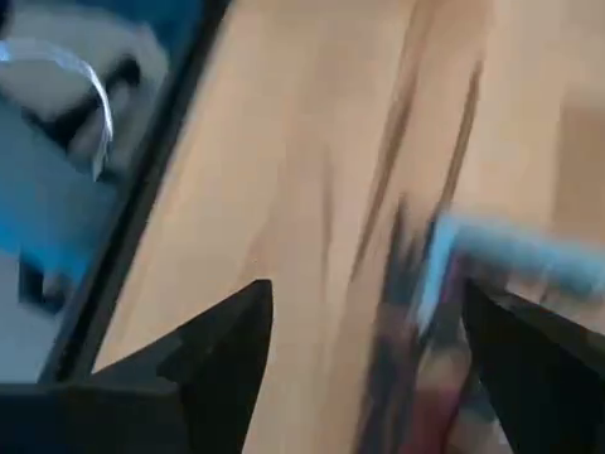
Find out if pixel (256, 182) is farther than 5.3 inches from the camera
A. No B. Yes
B.

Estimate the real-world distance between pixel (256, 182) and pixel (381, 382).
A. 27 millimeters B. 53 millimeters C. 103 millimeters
C.

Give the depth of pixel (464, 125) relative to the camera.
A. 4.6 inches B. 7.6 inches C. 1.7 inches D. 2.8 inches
B.

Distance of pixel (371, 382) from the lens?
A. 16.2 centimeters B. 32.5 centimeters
A.

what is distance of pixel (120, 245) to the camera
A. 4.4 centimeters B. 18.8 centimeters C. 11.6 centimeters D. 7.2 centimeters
B.

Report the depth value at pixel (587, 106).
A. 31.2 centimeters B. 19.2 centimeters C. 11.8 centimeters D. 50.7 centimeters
B.

